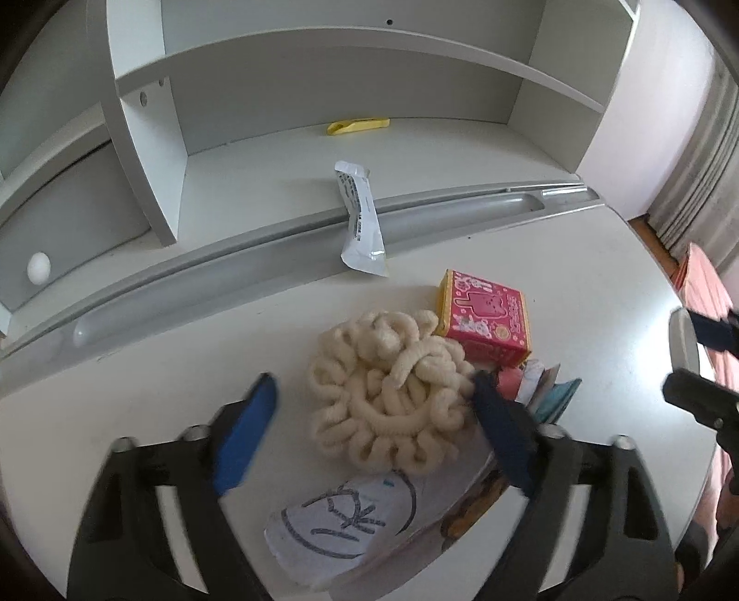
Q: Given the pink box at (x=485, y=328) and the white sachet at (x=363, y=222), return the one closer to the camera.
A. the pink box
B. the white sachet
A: A. the pink box
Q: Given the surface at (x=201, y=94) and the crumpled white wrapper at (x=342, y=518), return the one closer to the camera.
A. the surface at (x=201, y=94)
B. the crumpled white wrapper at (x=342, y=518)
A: B. the crumpled white wrapper at (x=342, y=518)
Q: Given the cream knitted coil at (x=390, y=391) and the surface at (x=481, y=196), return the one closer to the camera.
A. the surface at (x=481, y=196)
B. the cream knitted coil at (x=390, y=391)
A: B. the cream knitted coil at (x=390, y=391)
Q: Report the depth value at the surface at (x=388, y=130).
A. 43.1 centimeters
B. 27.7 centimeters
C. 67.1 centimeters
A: B. 27.7 centimeters
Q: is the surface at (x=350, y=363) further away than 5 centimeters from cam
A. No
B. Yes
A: B. Yes
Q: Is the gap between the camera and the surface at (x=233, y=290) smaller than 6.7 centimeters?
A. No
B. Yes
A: A. No
